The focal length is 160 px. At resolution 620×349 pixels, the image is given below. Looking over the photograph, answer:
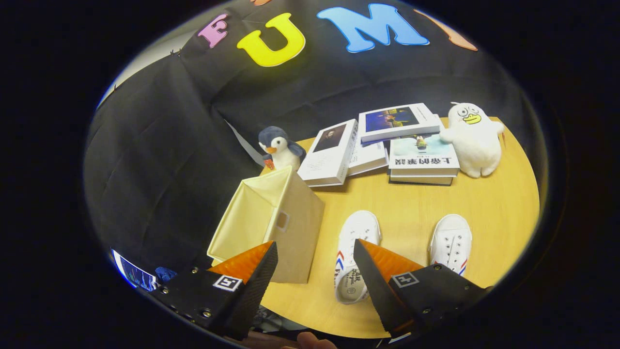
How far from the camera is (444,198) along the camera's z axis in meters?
0.276

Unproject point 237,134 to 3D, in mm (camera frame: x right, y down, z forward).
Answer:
(-618, -417, 1109)

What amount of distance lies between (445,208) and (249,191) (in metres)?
0.518

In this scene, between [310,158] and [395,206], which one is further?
[310,158]

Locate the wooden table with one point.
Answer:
(489, 208)

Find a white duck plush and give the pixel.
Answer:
(474, 138)

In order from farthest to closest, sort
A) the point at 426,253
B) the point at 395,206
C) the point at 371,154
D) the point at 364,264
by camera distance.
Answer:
the point at 371,154 > the point at 395,206 > the point at 426,253 > the point at 364,264

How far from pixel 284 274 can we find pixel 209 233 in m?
0.910

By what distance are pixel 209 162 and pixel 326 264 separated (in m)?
0.981

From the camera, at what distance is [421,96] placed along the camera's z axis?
43.2cm

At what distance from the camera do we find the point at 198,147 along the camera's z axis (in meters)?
0.802

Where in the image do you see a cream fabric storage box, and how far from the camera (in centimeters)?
(283, 228), 27.4 centimeters

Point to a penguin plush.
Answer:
(280,148)

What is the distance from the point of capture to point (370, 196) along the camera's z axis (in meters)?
0.395

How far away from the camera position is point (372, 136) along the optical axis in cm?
40.9

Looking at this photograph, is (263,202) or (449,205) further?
(263,202)

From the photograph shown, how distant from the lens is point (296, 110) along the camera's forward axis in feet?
2.382

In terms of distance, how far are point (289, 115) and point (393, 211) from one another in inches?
28.21

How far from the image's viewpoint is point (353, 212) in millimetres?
390

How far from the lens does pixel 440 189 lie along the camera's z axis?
0.295 m

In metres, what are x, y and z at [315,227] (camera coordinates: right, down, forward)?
(-0.001, 0.131, 0.379)
